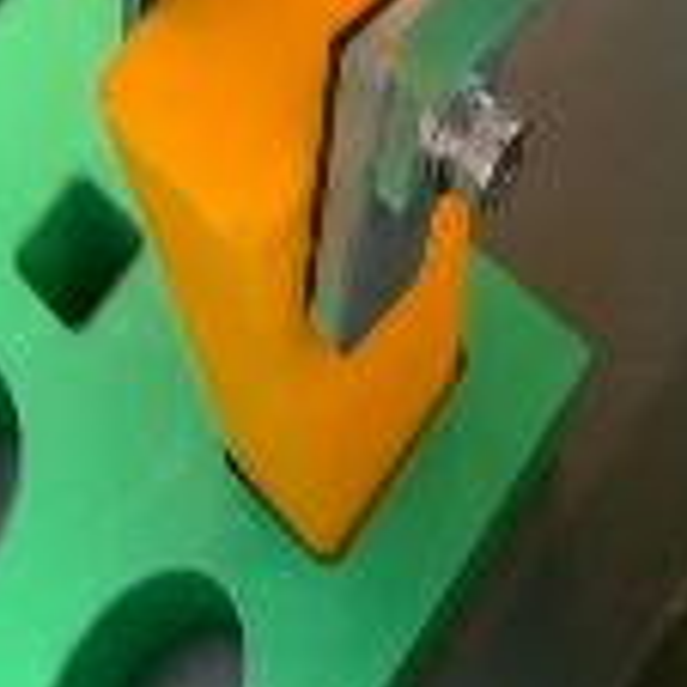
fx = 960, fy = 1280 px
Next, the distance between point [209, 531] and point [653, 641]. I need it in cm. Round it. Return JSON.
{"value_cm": 12}
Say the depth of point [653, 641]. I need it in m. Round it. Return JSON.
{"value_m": 0.26}
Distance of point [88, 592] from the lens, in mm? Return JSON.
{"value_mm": 215}
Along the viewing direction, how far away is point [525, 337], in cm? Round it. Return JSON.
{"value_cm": 23}
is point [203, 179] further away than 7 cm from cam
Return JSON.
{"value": true}
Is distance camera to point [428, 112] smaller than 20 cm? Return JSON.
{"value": true}
